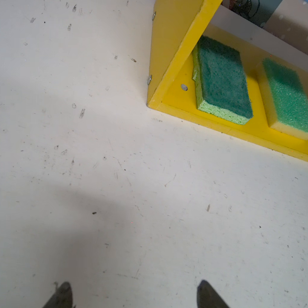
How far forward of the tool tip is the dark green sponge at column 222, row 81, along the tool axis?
Estimated 0.209 m.
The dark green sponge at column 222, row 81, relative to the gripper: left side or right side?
From what I can see, right.
